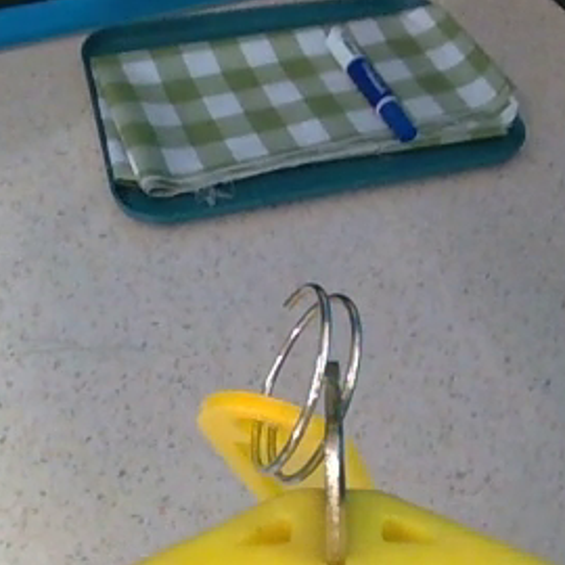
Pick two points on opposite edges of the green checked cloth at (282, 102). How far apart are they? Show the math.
Actual size ≈ 31.0 cm
Edge pixels: (104, 130), (499, 70)
Apparent size = √((499 − 104)² + (130 − 70)²) = 400 px
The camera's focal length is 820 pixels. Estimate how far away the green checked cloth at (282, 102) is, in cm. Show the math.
Distance from the camera = focal length × actual size / apparent size = 820 × 31.0 / 400 = 63.5 cm
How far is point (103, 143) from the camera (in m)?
0.57
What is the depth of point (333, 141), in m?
0.60
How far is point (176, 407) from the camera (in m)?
0.45
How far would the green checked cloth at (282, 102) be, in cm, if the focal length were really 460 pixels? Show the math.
Distance from the camera = focal length × actual size / apparent size = 460 × 31.0 / 400 = 35.6 cm
